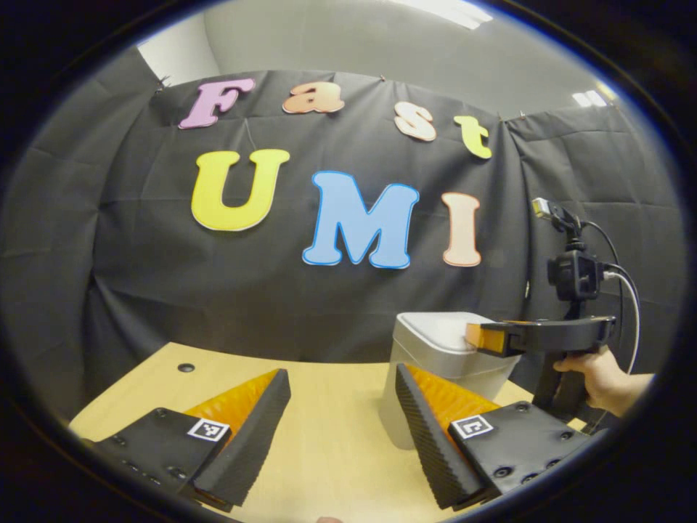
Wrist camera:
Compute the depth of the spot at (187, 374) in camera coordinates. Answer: 18.3 inches
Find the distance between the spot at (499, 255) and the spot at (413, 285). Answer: 16.9 inches
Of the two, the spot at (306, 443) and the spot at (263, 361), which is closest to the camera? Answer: The spot at (306, 443)
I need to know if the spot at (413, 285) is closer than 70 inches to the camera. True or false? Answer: True
